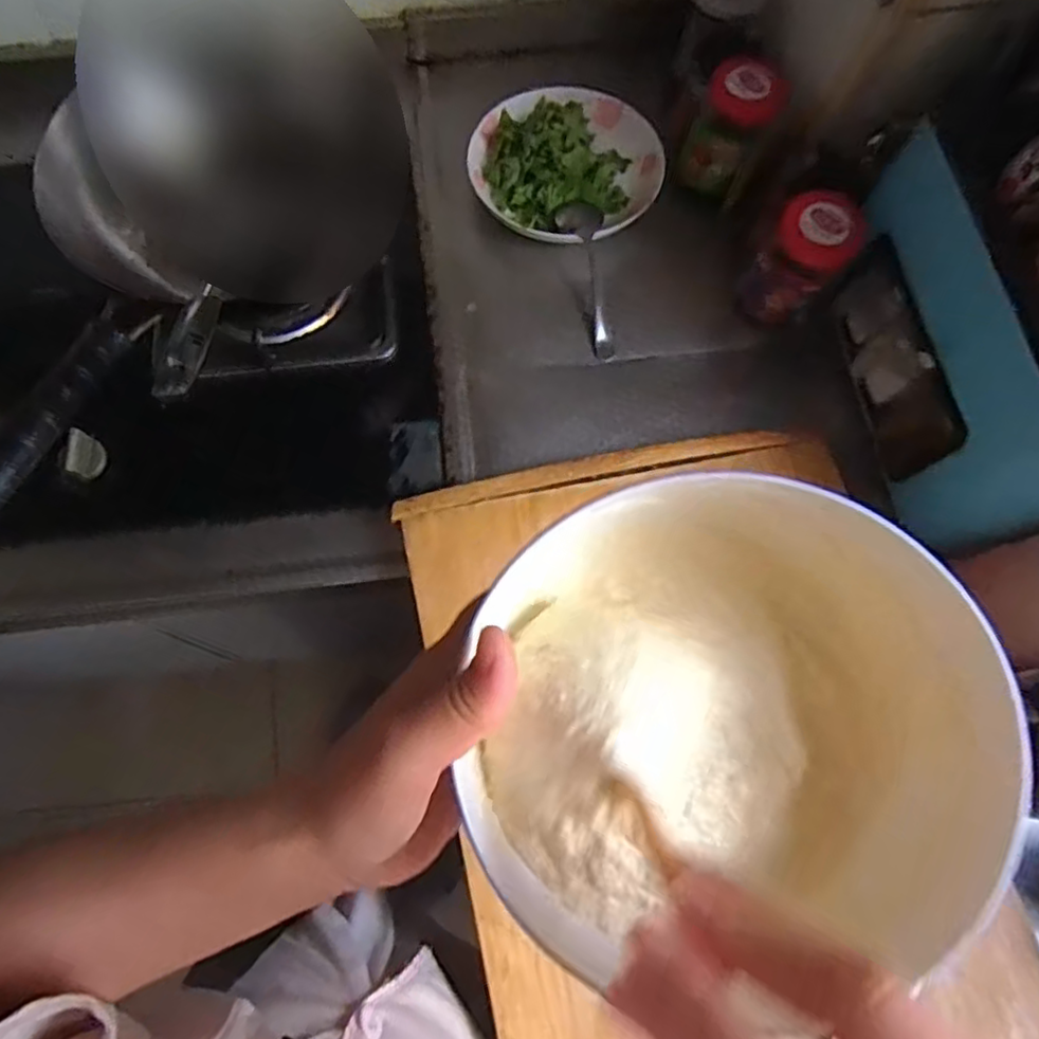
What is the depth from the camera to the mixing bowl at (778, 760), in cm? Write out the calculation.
Edges: (451, 771), (1032, 771)
Real size across the line of sight ≈ 20.3 cm
Apparent size = 1032 - 451 = 581 px
Focal length ≈ 690 px
Distance = focal length * real size / apparent size = 690 * 20.3 / 581 = 24.1 cm
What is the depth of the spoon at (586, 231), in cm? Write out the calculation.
Edges: (584, 202), (596, 358)
Real size across the line of sight ≈ 14.6 cm
Apparent size = sqrt((596 - 584)^2 + (358 - 202)^2) = 156 px
Distance = focal length * real size / apparent size = 690 * 14.6 / 156 = 64.6 cm
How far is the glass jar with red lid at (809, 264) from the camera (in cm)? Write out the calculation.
Edges: (851, 198), (741, 311)
Real size across the line of sight ≈ 13.8 cm
Apparent size = sqrt((851 - 741)^2 + (311 - 198)^2) = 158 px
Distance = focal length * real size / apparent size = 690 * 13.8 / 158 = 60.3 cm
